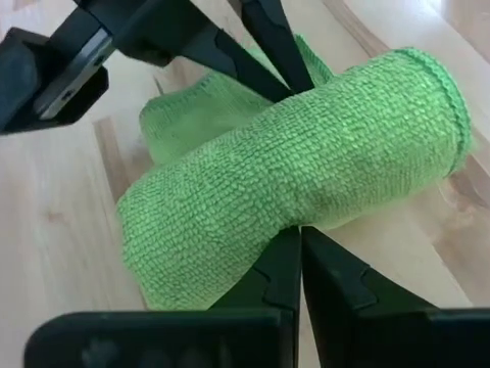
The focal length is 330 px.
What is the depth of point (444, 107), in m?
0.107
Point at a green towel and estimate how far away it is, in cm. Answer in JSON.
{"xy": [301, 162], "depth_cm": 10.2}
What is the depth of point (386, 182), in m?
0.110
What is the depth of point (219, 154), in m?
0.109
